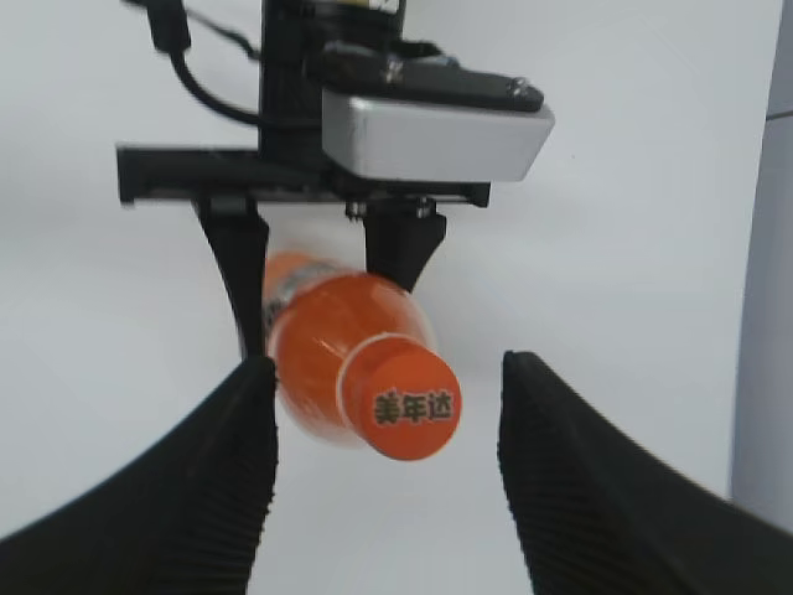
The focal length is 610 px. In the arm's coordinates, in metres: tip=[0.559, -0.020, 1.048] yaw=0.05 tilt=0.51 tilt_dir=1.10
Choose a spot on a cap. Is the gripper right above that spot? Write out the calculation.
Cap: pixel (404, 401)
Where the gripper would land: (345, 370)
Gap right in the image ≈ 0.014 m
Gap up in the image ≈ -0.007 m
Image right, in the arm's axes = (cos(yaw), sin(yaw)) = (cos(0.05), sin(0.05)) = (0.999, 0.050)
Image up, in the arm's axes = (-sin(yaw), cos(yaw)) = (-0.050, 0.999)
Move = gap right × image right + gap up × image up = 0.014 × (0.999, 0.050) + (-0.007) × (-0.050, 0.999) = (0.014, -0.006) m
Target = tip + move = (0.559, -0.020) + (0.014, -0.006) = (0.573, -0.026) m
Length of the move = √(0.014² + (-0.006)²) = 0.015 m
Lined up (within 0.02 m)? 0.015 < 0.02, so yes
